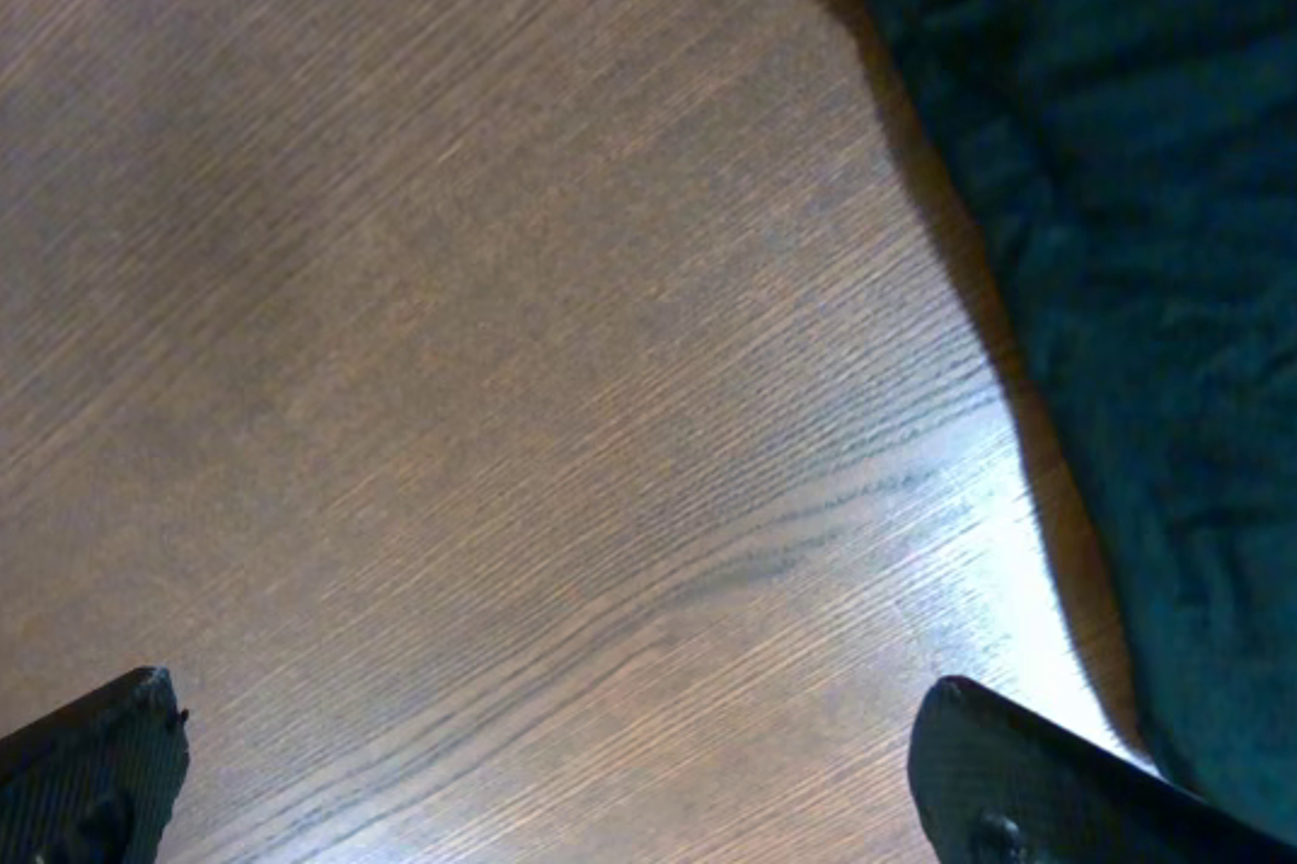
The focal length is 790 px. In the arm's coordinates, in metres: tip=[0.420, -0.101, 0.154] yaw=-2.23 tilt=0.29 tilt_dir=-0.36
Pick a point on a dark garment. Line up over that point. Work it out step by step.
Dark garment: pixel (1126, 110)
Spot straight below the gripper: (594, 454)
Error right in the picture ≈ 0.137 m
Error up in the picture ≈ 0.099 m
Picture right, in the arm's axes = (cos(yaw), sin(yaw)) = (cos(-2.23), sin(-2.23)) = (-0.612, -0.790)
Picture up, in the arm's axes = (-sin(yaw), cos(yaw)) = (0.790, -0.612)
Move = error right · picture right + error up · picture up = 0.137 · (-0.612, -0.790) + 0.099 · (0.790, -0.612) = (-0.006, -0.169) m
Target = tip + move = (0.420, -0.101) + (-0.006, -0.169) = (0.414, -0.270) m
Length of the move = √((-0.006)² + (-0.169)²) = 0.169 m
Lined up to begin with (within 0.02 m)? 0.169 ≥ 0.02, so no
